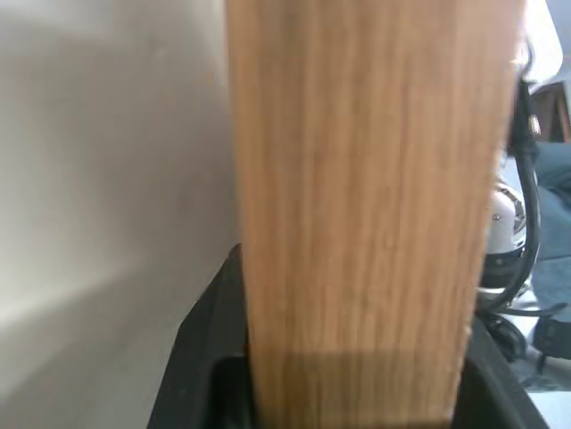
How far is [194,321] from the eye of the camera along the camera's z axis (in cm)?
6.7

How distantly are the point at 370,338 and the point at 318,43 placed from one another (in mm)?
41

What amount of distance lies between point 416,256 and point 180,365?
4.2 centimetres

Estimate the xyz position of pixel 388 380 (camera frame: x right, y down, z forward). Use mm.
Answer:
(16, 26, 54)

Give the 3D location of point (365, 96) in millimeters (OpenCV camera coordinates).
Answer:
(10, -15, 43)

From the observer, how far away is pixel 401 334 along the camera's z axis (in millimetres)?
53

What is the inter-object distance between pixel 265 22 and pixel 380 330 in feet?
0.146

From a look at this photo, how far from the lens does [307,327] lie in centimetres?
5.3

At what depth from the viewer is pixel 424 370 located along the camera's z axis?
5.4 cm

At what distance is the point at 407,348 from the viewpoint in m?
0.053

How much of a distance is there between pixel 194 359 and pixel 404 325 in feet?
0.115

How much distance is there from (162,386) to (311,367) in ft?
0.082

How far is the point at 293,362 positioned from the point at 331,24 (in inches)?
1.85

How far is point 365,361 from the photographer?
54 mm

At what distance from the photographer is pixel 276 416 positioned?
5.7 centimetres

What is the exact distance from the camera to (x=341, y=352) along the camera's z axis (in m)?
0.053

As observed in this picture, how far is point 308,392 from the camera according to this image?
55 mm

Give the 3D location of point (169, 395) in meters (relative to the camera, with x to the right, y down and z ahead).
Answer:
(-0.019, 0.029, 0.056)
